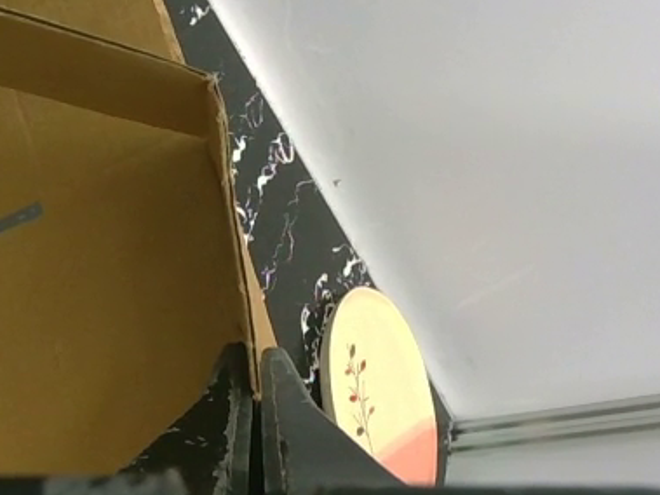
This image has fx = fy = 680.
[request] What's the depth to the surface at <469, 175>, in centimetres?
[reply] The camera is 63.3 cm from the surface at <469, 175>.
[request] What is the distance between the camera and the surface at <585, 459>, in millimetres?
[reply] 740 mm or so.
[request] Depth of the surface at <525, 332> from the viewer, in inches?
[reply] It's about 28.9 in away.
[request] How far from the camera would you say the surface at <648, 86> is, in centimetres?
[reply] That's 55.2 cm.
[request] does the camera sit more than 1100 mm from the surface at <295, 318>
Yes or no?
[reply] No.
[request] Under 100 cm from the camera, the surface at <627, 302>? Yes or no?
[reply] Yes.
